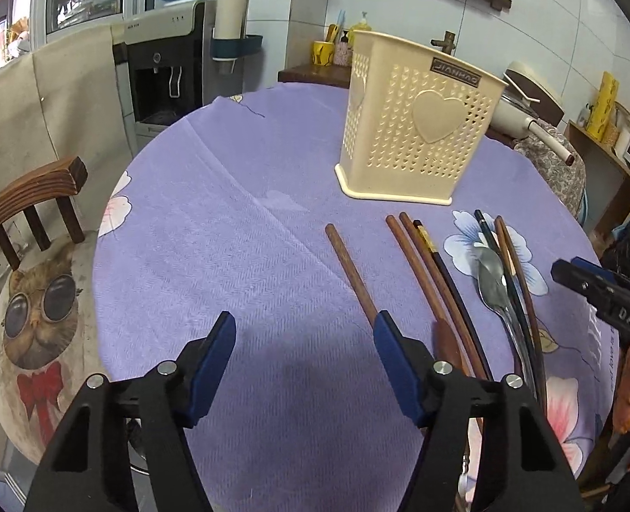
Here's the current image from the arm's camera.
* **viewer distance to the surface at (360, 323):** 163 mm
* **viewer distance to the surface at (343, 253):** 194 mm
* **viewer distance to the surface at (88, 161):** 594 mm
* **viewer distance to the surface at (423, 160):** 225 mm
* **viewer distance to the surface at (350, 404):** 128 mm
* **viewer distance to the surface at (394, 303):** 177 mm
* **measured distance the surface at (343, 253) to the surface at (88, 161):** 919 mm
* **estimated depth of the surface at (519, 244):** 245 mm
